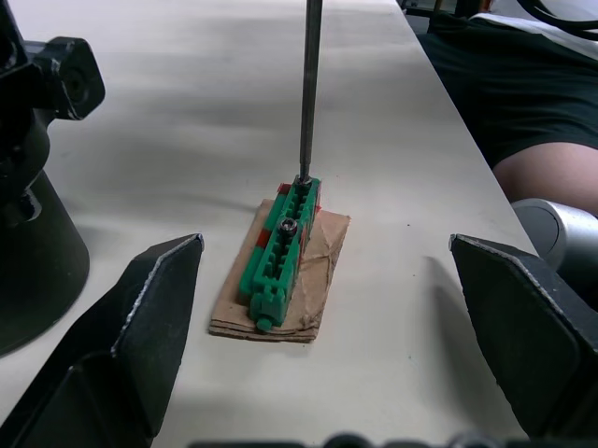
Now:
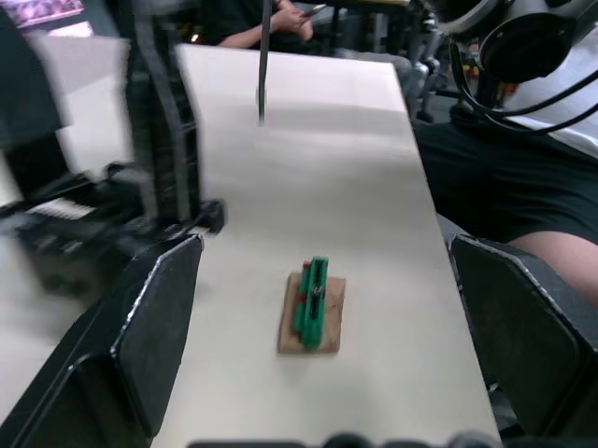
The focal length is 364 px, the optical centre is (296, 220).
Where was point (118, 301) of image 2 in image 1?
on the gripper
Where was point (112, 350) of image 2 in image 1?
on the gripper
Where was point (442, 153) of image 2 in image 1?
hidden
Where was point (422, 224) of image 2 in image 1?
[444, 123]
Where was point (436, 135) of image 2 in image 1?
hidden
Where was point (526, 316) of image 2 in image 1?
on the gripper
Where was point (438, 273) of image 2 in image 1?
[483, 191]
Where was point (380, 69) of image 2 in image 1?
out of view
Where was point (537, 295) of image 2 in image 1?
on the gripper
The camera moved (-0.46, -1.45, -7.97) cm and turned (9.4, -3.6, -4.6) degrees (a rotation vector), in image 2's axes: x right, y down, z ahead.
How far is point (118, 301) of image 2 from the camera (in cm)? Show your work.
Same point in image 1: it moves with the camera, so can't triangulate
Depth by eye ~ 6.5 cm
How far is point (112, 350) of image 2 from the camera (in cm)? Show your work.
Same point in image 1: it moves with the camera, so can't triangulate
Depth by eye ~ 5.7 cm
